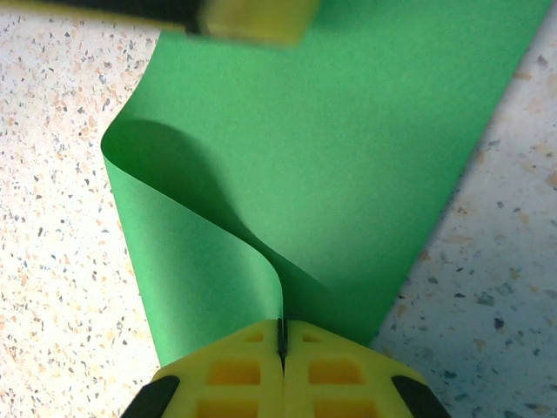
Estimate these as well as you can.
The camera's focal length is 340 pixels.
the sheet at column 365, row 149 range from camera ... 8 cm
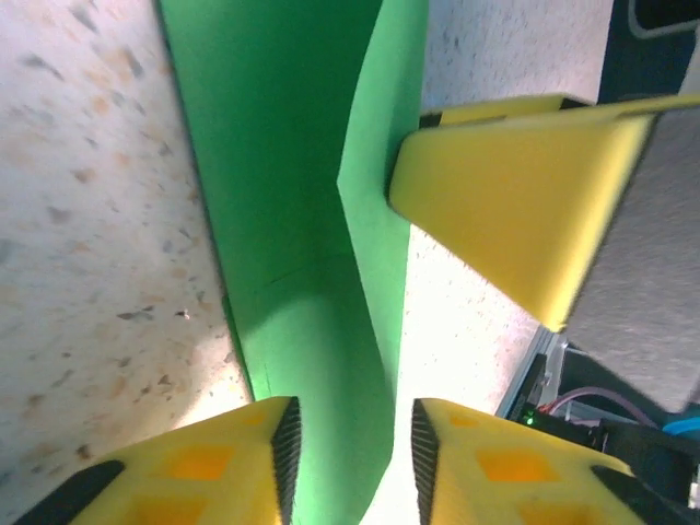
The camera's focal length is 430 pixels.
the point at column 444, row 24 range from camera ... 15 cm
